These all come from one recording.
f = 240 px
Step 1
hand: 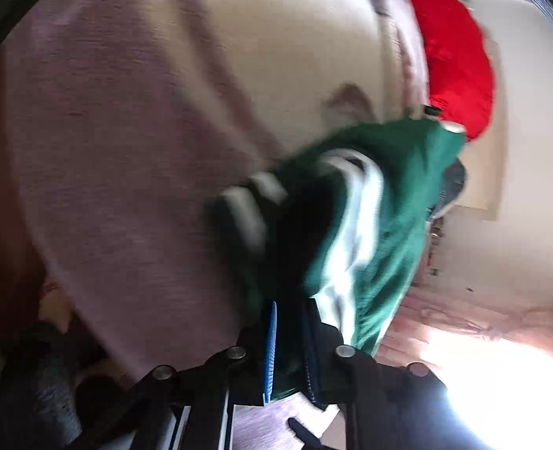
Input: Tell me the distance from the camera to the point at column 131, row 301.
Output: 0.118 m.
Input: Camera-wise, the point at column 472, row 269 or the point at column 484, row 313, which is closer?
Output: The point at column 484, row 313.
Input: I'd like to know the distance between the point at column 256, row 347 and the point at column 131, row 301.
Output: 0.084 m.
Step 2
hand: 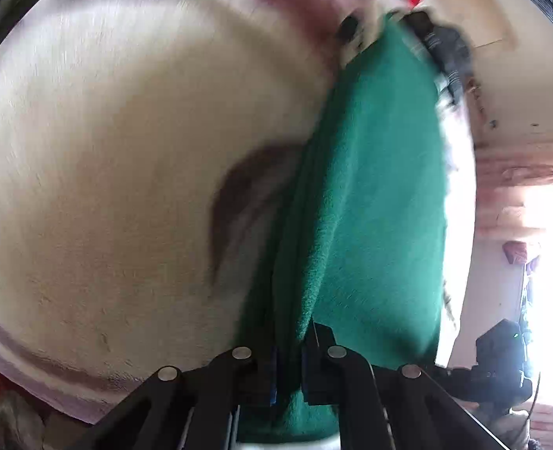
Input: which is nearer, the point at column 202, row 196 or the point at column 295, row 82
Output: The point at column 202, row 196.
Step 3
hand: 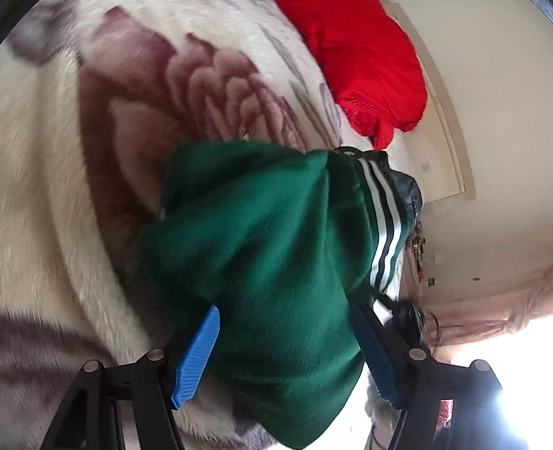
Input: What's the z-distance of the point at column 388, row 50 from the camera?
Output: 0.701 m.
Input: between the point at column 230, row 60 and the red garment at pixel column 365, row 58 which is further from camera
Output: The red garment at pixel column 365, row 58.
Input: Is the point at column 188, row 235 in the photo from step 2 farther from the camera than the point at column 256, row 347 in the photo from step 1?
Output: Yes.
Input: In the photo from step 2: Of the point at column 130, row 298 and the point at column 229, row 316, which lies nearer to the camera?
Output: The point at column 130, row 298.
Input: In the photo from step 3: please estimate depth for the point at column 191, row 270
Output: 0.129 m.
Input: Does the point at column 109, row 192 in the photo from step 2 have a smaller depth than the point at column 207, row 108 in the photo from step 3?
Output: Yes.
